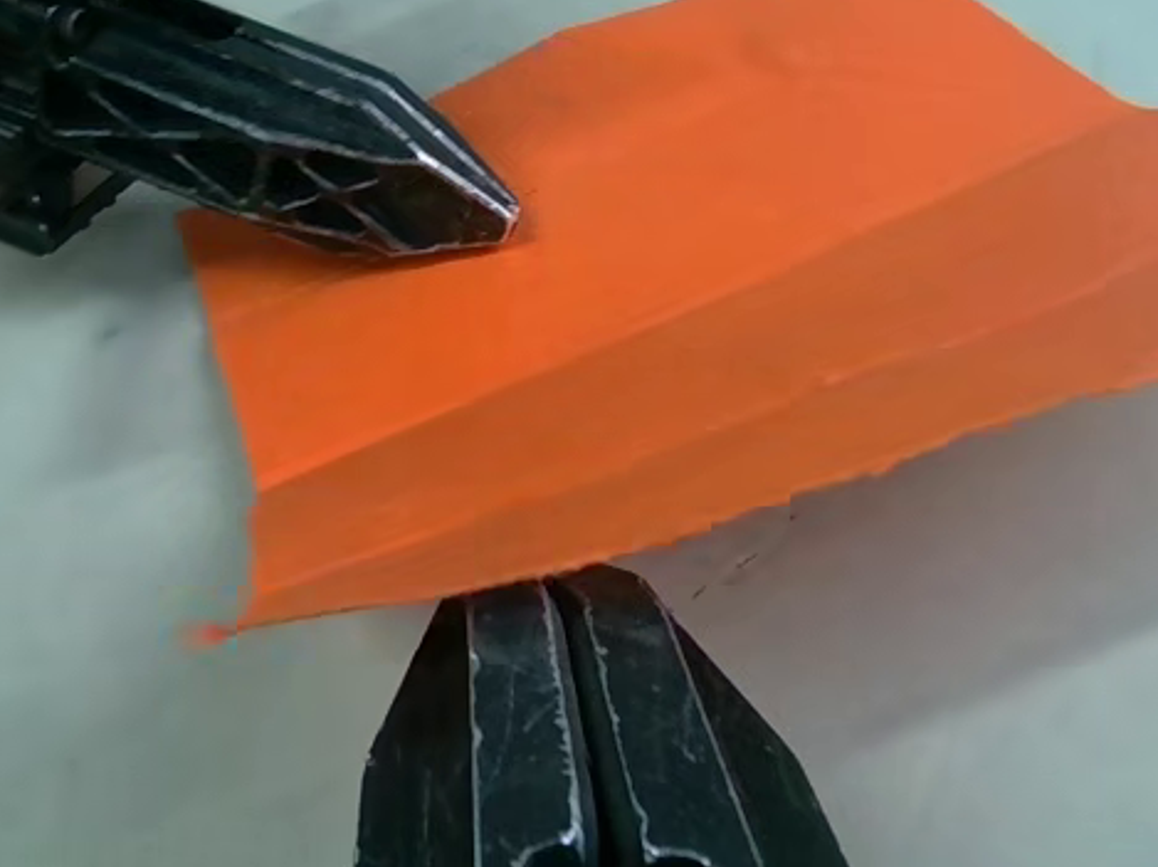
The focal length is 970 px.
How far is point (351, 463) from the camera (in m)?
0.135
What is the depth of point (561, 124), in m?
0.180
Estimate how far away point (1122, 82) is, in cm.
15.8
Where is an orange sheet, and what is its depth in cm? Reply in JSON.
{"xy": [838, 233], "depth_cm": 13.5}
